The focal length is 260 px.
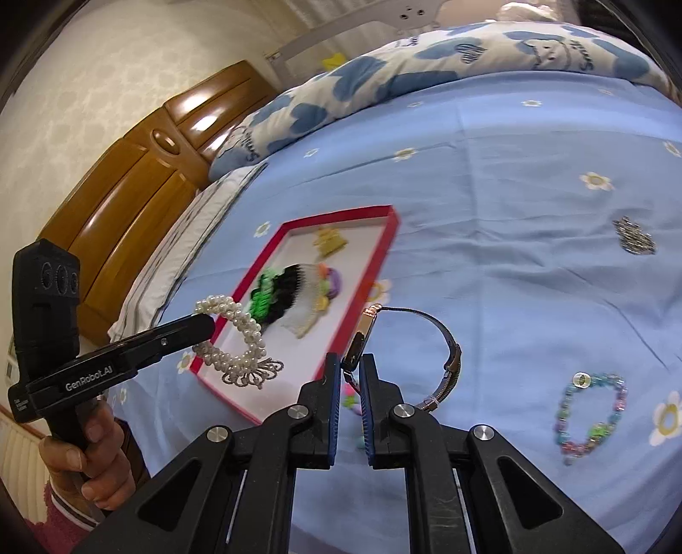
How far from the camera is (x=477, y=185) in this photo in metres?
0.291

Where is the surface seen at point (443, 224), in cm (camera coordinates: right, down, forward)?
(11.3, -7.9, 28.3)

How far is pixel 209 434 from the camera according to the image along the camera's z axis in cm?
6.4

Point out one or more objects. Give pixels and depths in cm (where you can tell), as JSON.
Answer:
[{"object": "pale blue flowered bedsheet", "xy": [511, 277], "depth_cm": 20.4}, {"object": "pastel multicoloured bead bracelet", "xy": [592, 418]}, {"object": "silvery filigree charm", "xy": [255, 375]}]

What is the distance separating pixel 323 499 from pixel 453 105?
735 mm

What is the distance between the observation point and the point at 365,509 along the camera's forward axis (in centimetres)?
14.3

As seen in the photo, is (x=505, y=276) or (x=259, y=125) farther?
(x=259, y=125)

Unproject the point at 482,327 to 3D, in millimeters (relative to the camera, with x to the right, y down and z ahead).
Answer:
(111, 29, 194)

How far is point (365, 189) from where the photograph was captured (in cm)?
40.9

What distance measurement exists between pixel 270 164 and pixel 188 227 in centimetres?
35.8

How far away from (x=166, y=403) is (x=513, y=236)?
536 millimetres

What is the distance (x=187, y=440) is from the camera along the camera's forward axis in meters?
0.260

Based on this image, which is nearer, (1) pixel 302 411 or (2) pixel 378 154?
(1) pixel 302 411

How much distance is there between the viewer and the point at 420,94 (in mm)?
591

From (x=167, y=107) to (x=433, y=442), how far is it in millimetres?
1517

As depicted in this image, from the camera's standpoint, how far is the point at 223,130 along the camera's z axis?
108.4cm

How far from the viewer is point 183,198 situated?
0.948m

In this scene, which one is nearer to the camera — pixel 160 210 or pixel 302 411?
pixel 302 411
